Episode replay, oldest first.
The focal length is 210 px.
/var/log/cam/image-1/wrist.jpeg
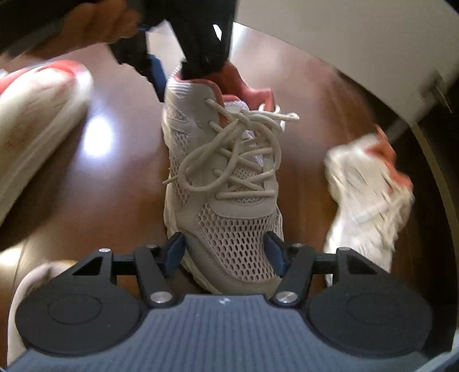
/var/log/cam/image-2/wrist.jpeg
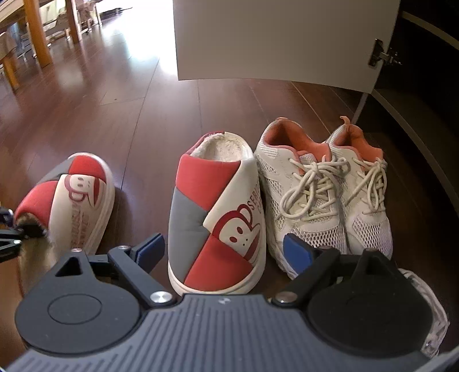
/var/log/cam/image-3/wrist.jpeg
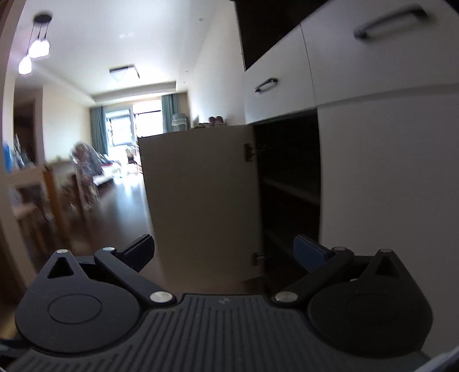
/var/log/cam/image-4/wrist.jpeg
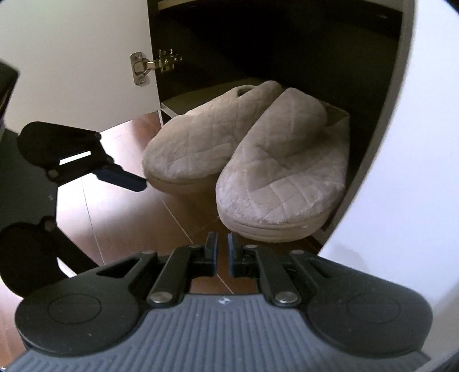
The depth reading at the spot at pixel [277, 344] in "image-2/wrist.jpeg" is four centimetres.
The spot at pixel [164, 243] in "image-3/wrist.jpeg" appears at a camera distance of sixty-seven centimetres.
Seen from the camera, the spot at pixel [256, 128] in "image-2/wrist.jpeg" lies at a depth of forty-five centimetres.
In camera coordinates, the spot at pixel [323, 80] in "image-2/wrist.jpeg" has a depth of thirty-one centimetres.
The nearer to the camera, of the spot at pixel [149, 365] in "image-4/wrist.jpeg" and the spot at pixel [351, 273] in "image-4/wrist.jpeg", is the spot at pixel [149, 365] in "image-4/wrist.jpeg".
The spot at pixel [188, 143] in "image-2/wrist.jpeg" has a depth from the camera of forty-one centimetres.
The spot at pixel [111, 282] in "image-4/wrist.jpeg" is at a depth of six centimetres.
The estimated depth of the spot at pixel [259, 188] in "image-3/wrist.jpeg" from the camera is sixty-eight centimetres.
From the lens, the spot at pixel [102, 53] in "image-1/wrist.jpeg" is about twenty-eight centimetres away.
